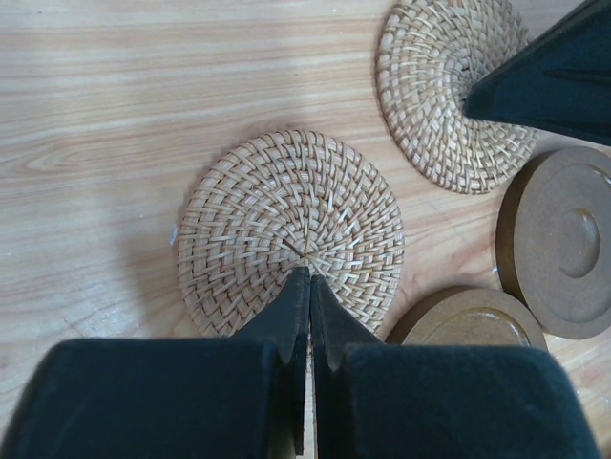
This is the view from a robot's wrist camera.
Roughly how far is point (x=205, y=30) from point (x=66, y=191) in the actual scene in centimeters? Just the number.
7.8
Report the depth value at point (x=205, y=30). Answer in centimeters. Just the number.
14.2
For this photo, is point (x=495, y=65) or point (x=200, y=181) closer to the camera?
point (x=200, y=181)
